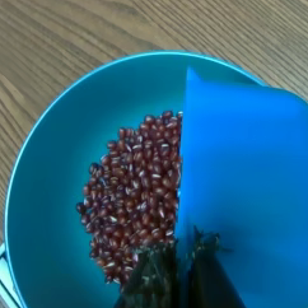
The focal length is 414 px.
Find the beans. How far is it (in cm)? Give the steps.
Position in the image: (132, 199)
Endpoints: (120, 283), (134, 129)
Size in pixels = √((134 - 120)² + (283 - 129)²) = 155 px
Physical size ≈ 9.6 cm
Depth = focal length × physical size / size in pixels = 414 × 9.6 / 155 = 25.6 cm
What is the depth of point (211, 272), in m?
0.07
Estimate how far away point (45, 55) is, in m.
0.35
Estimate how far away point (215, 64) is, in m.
0.22
